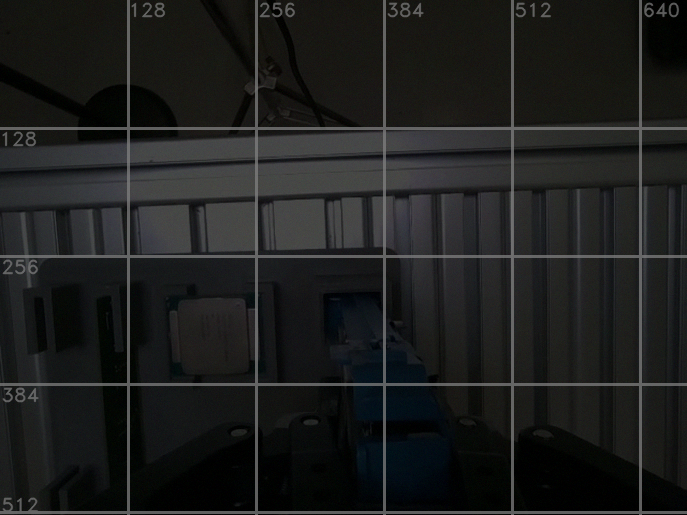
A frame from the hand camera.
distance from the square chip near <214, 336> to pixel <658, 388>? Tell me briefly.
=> Straight line: 26.3 cm.
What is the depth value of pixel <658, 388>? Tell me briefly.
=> Looks like 25.3 cm.
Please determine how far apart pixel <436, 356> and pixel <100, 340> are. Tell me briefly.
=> I'd say 18.2 cm.
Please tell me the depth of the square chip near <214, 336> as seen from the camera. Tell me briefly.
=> Somewhere near 22.7 cm.
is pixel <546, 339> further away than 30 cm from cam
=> no
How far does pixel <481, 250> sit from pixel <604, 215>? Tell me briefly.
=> 7.8 cm or so.
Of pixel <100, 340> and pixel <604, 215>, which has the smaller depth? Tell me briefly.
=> Pixel <100, 340> sits closer.
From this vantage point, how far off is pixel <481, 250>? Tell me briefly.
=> I'd say 24.9 cm.
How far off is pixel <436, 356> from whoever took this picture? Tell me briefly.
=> 25.0 cm, roughly.
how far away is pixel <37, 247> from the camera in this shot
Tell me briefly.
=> Roughly 24.4 cm.
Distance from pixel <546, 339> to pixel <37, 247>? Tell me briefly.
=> Roughly 30.3 cm in a straight line.
